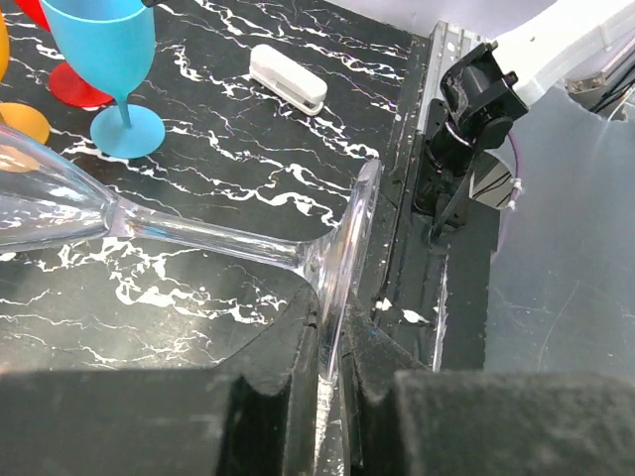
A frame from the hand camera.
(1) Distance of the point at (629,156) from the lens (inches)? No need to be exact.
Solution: Around 26in.
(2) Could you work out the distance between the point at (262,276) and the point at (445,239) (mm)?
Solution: Estimated: 221mm.
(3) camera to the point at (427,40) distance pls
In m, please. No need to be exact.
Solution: It's about 0.68m away.
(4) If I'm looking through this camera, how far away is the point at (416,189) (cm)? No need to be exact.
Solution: It's 52cm away.
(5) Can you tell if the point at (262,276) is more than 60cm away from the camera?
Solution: No.
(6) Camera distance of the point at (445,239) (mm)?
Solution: Roughly 500mm from the viewpoint.
